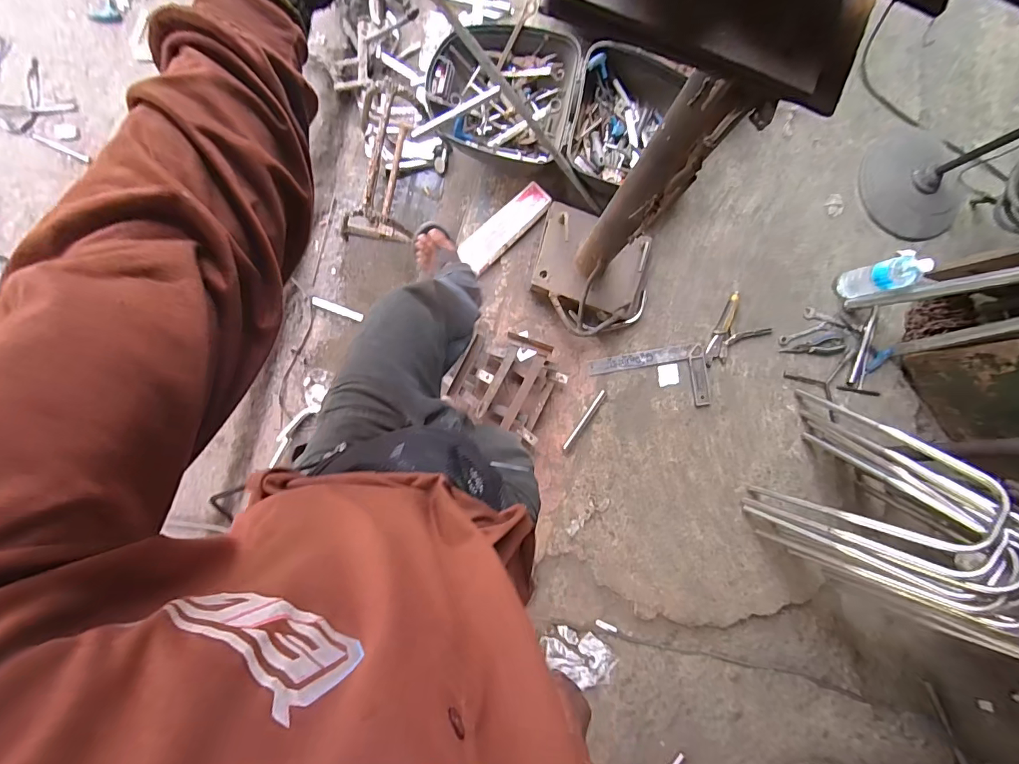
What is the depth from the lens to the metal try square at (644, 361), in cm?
129.7
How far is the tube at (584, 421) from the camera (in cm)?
130.7
